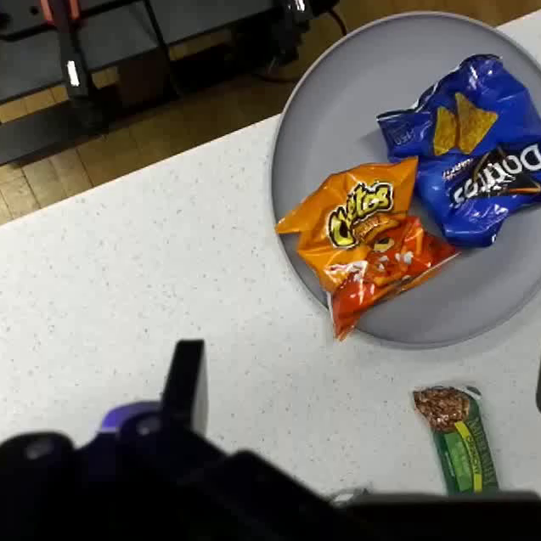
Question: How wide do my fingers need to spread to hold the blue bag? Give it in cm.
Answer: Just about 11 centimeters.

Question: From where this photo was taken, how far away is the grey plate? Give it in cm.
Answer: Depth: 49 centimeters.

